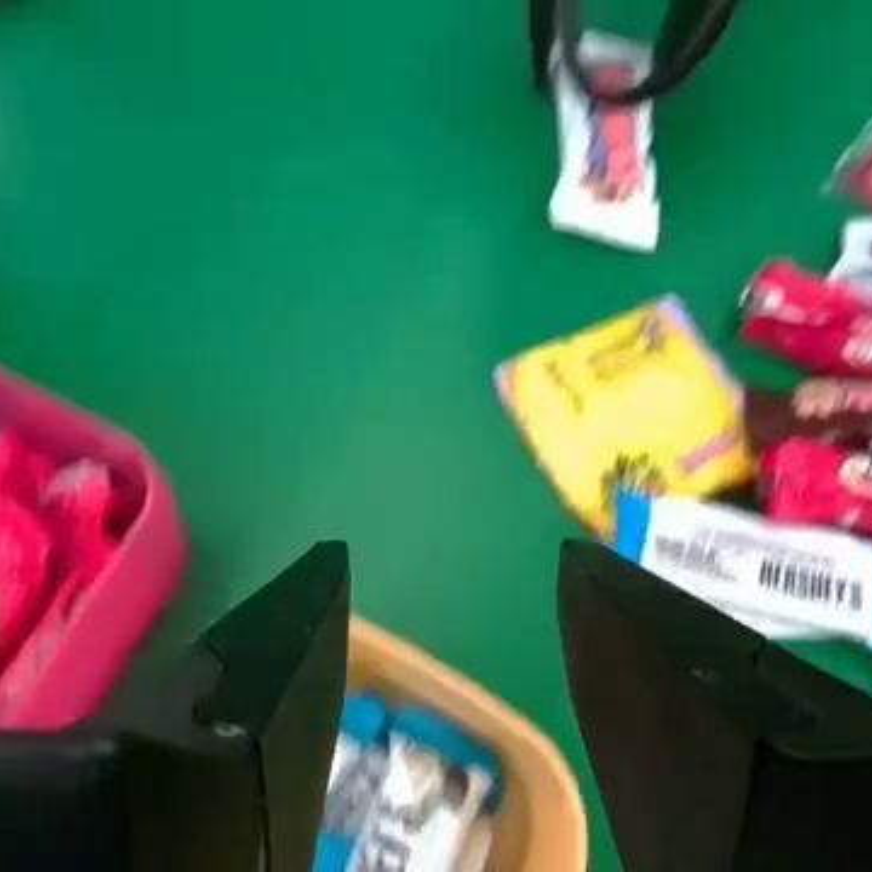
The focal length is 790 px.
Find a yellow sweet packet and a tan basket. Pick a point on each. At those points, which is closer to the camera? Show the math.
Yellow sweet packet: at (618, 396), depth ≈ 28.3 cm
Tan basket: at (536, 827), depth ≈ 21.3 cm
Compare the depths: 21.3 < 28.3
Closer to the camera: tan basket
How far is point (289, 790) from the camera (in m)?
0.071
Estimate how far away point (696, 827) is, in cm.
6.7
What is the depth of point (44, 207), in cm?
35.0
